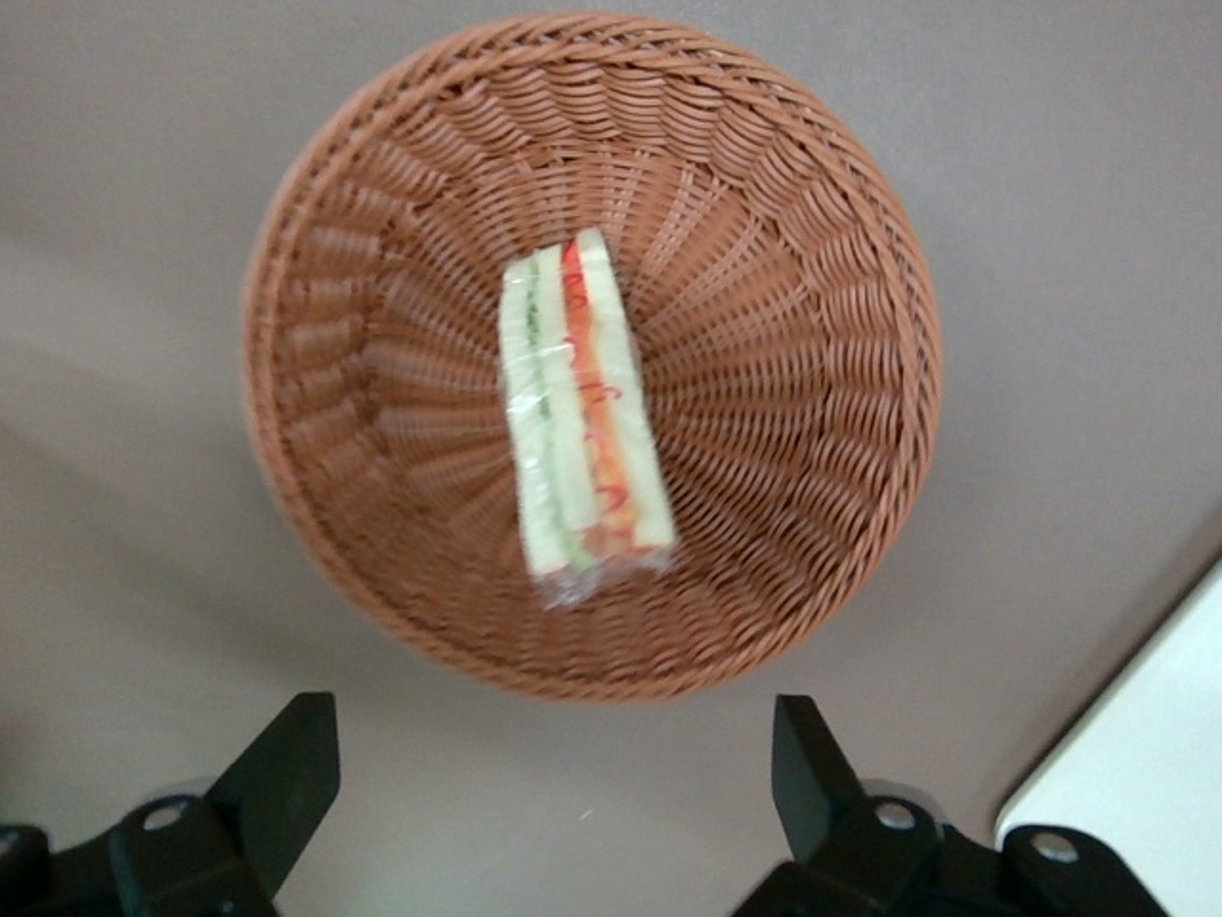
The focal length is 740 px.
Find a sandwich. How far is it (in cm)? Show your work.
Position in the image: (579, 417)
Edge pixels: (510, 432), (644, 403)
Size in pixels = √((644 - 510)² + (432 - 403)²) = 137 px
Real size ≈ 5.1 cm
Distance = focal length · real size / size in pixels = 740 · 5.1 / 137 = 27.5 cm
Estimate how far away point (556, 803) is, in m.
0.458
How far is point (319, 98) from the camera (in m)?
0.331
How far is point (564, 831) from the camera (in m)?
0.466
